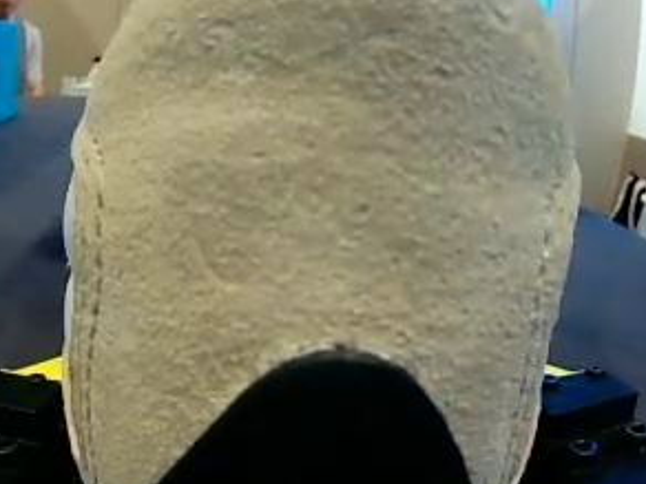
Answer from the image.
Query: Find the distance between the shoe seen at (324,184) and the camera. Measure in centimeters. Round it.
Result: 5 centimetres
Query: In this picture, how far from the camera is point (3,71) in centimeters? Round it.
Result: 49 centimetres
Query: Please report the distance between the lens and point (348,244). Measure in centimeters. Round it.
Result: 5 centimetres
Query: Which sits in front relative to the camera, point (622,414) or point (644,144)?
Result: Point (622,414)
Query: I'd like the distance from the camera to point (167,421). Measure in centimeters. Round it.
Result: 5 centimetres
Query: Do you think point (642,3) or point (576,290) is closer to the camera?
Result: Point (576,290)
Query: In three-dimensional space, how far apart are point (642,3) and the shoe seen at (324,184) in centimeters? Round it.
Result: 361 centimetres
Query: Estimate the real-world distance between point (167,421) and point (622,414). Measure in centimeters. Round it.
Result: 8 centimetres
